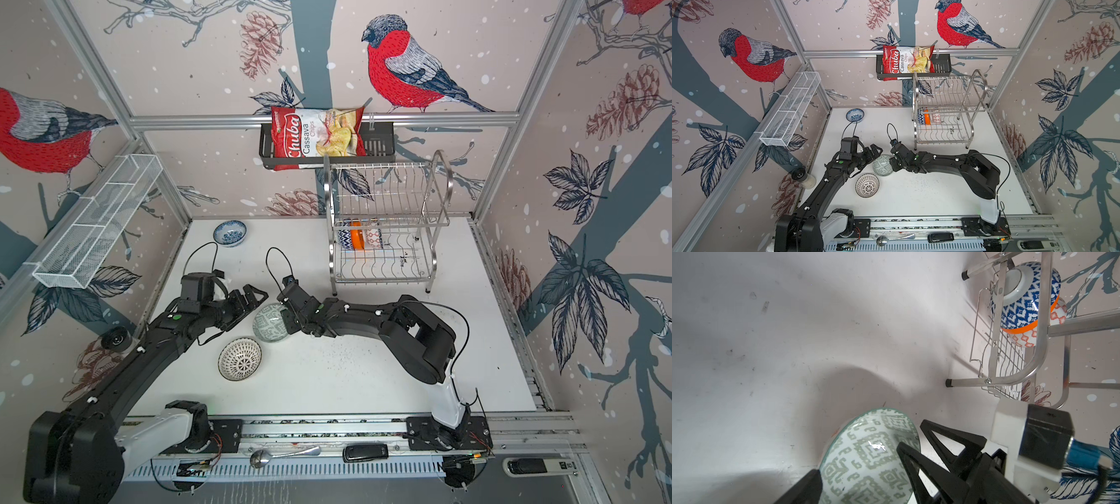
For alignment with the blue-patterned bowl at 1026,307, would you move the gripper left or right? Right.
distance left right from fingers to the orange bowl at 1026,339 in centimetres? 27.8 cm right.
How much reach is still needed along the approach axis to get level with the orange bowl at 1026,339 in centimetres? About 30.1 cm.
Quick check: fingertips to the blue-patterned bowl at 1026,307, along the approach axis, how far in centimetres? About 24.5 cm.
